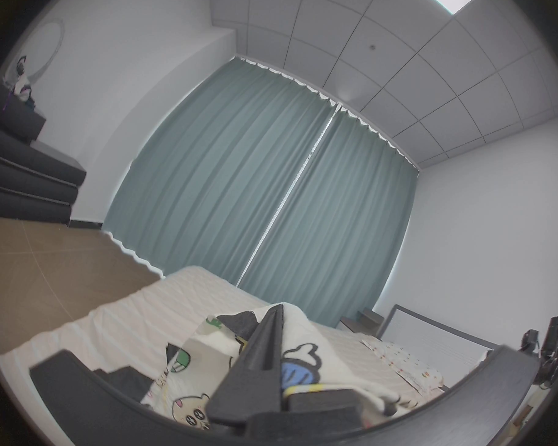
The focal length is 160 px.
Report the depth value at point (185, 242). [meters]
1.370 m
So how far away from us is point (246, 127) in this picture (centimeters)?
153.8 cm
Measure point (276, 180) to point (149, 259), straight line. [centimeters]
150.9 cm
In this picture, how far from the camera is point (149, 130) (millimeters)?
1276 mm
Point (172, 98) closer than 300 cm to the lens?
yes
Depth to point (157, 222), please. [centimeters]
133.8 cm
